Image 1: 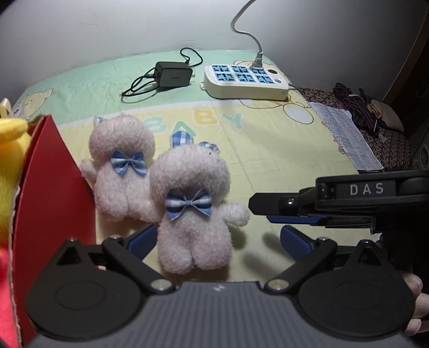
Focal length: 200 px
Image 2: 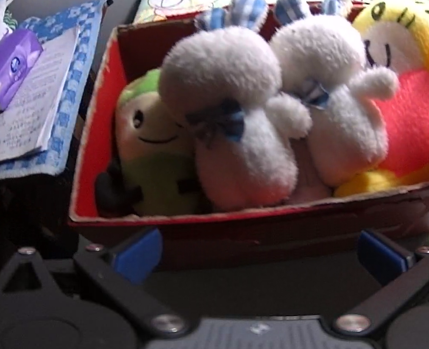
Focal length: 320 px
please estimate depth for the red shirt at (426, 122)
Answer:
165 mm
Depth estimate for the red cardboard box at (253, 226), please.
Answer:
176 mm
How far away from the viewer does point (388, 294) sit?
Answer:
66 mm
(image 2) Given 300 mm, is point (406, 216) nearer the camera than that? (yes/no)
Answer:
Yes
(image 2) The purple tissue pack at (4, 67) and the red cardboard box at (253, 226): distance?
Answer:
507 mm
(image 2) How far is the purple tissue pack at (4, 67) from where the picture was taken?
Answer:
432 mm
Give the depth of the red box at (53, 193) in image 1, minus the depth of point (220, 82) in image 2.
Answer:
-63 mm
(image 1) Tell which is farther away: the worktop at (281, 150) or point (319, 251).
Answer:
The worktop at (281, 150)
